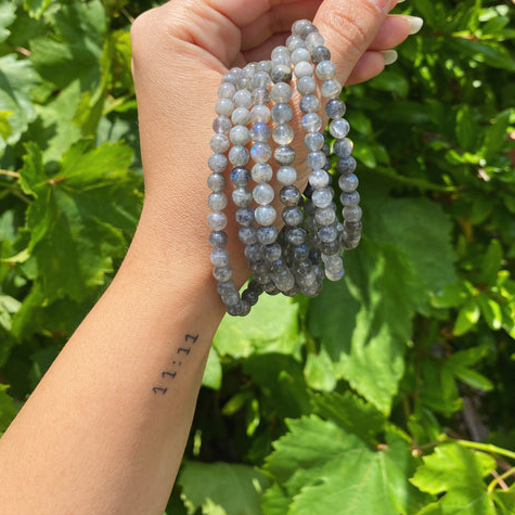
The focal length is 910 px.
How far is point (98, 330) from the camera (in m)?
0.286
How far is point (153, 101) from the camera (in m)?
0.325
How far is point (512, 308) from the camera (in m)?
0.388
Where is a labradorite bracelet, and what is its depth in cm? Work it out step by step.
Pixel: (261, 184)
Edges: (277, 293), (298, 20)
Size in pixels = sqrt((298 - 277)**2 + (293 - 20)**2) = 274 px
Actual size ~ 8.8 cm
Distance from the camera = focal length * actual size / size in pixels = 910 * 8.8 / 274 = 29.2 cm
